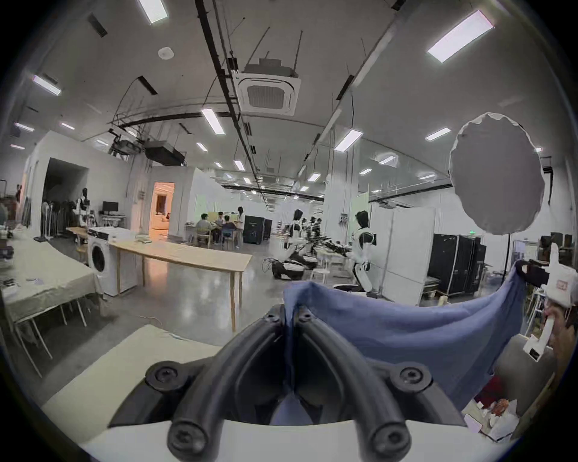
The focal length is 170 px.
Depth of the point at (181,218) from the viewer in meters?
Answer: Roughly 5.86m
Range to the point at (149,199) in meters?
Answer: Roughly 5.66m
Work out whether the point at (399,224) or the point at (366,214) is the more distant one.
Answer: The point at (399,224)
In terms of distance from the camera, does the point at (174,206) exceed the point at (218,90)?
Answer: Yes
How far away from the viewer does the point at (187,194) sit in meters?
Answer: Roughly 5.84m
Measure how far the point at (181,218) and the point at (399,224) are from each other. (Unit: meters)
Answer: Roughly 7.00m
